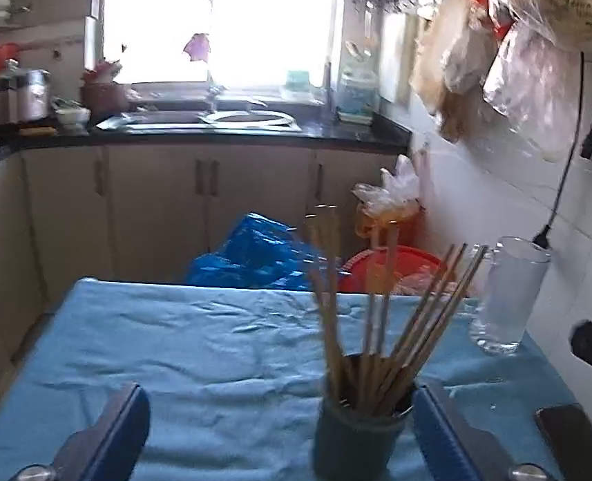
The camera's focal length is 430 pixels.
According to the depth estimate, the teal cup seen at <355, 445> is 31.2 centimeters from the camera.
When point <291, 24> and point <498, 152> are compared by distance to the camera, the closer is point <498, 152>.
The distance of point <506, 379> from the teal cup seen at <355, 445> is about 29.5 centimeters.
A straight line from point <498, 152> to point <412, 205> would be 42.3 centimeters long.
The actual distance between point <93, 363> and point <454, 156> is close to 104.4 centimeters.
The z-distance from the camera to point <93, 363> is 44.6 centimeters.
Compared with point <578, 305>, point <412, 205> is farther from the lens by 68.2 centimeters.
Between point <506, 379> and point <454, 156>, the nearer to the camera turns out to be point <506, 379>.
